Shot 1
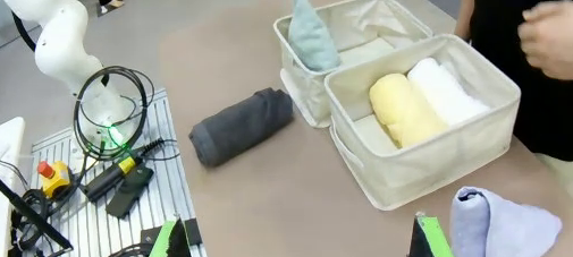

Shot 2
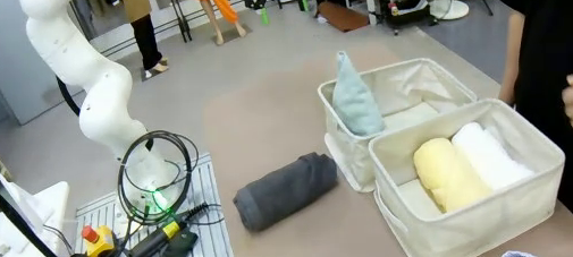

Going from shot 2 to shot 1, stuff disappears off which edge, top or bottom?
top

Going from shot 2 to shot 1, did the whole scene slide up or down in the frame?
up

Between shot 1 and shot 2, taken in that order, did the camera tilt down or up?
up

